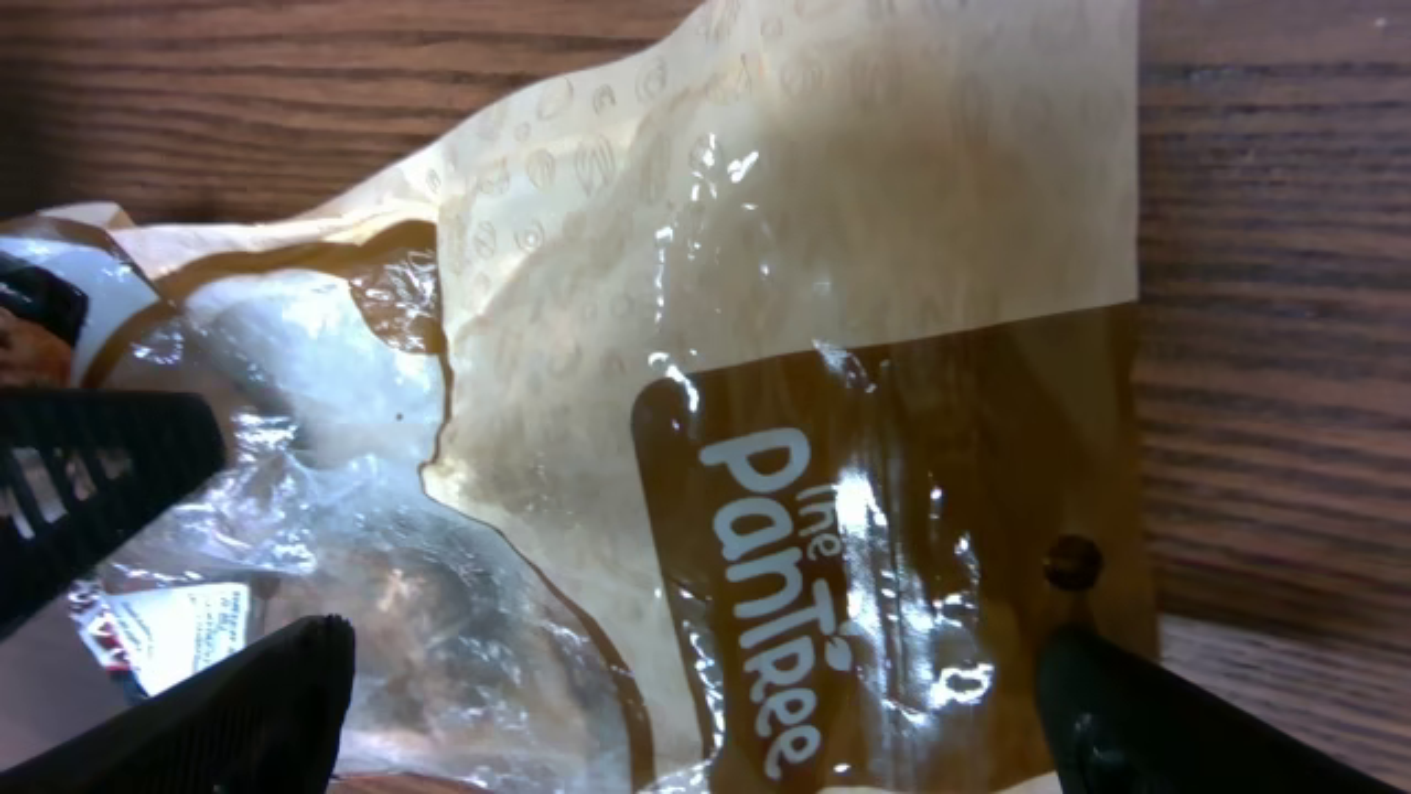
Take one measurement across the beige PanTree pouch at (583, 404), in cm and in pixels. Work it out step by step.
Actual size ≈ 14.1 cm
Edges: (289, 414), (1128, 387)
Size in the image = √((1128 - 289)² + (414 - 387)²) = 839 px
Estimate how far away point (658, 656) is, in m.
0.105
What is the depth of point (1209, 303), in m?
0.086
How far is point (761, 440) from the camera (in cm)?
9.4
